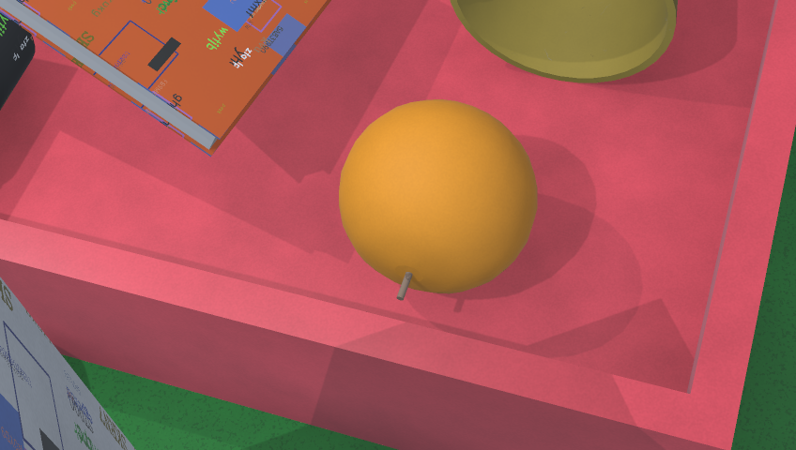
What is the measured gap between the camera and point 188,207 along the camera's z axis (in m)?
0.473

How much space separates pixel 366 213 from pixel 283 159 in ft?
0.308

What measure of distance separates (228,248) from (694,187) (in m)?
0.183

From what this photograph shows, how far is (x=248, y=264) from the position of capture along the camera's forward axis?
456 mm

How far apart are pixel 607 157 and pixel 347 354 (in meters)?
0.163

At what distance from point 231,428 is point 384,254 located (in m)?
0.087

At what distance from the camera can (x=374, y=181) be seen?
394 millimetres

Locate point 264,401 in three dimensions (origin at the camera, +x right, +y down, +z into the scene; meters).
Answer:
(-0.047, 0.063, 0.416)

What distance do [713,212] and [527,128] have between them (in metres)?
0.082

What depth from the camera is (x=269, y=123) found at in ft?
1.614

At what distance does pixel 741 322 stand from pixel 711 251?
98mm

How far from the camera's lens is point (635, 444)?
1.118 ft

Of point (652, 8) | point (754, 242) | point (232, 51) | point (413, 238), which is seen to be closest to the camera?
point (754, 242)

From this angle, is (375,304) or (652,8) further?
(652,8)

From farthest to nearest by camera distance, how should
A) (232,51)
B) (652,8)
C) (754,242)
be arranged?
(652,8) → (232,51) → (754,242)

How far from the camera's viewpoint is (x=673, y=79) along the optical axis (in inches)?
19.01

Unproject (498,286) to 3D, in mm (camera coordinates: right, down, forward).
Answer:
(38, 23, 440)

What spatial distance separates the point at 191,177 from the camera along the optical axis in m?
0.481

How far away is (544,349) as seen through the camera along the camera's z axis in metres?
0.424

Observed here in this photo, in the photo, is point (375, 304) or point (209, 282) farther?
point (375, 304)

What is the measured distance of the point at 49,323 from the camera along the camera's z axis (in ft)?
1.381

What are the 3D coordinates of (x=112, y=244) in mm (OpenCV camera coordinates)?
(-114, 8, 467)
